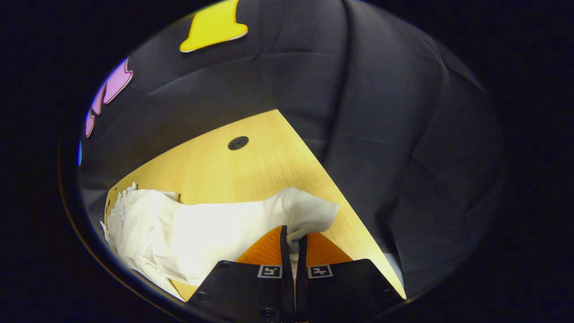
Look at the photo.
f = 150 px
Between pixel (323, 222) and pixel (239, 182), which is further from where the shot was taken?

pixel (239, 182)

From this vantage point, how far off is pixel (391, 207), in cm?

47.1 cm

Can you tell me whether pixel (344, 177) or pixel (188, 76) is closer to the camera?

pixel (188, 76)

Which of pixel (178, 120) or pixel (375, 207) is the shorter distance from the camera?

pixel (178, 120)

Say how far pixel (391, 207) is from pixel (344, 177). Report lengths in cm.

26.9 cm

